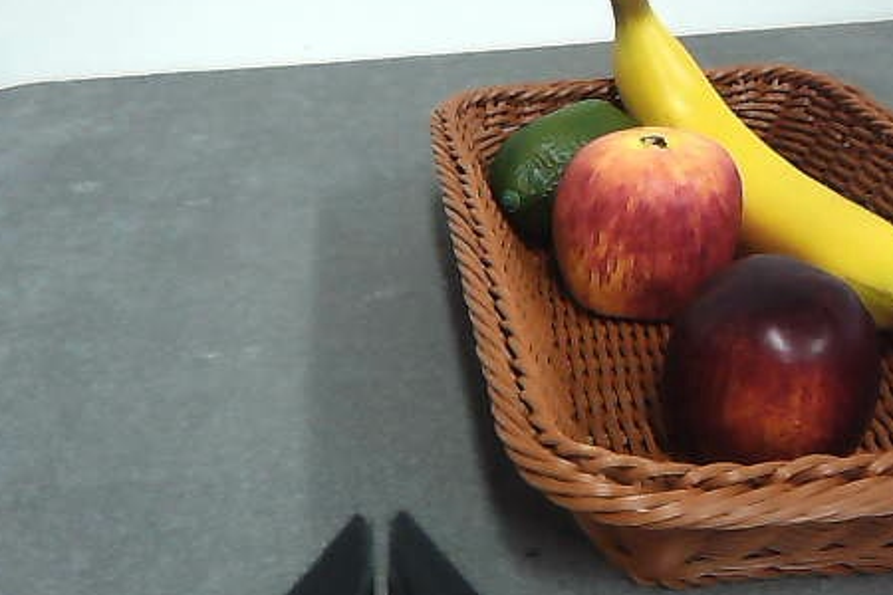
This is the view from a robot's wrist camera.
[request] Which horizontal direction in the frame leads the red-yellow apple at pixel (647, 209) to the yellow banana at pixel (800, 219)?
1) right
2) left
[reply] 1) right
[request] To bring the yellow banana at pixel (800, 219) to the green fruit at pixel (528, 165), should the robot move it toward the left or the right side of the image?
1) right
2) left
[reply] 2) left
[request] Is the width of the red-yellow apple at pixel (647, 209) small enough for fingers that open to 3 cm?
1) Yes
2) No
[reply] 2) No
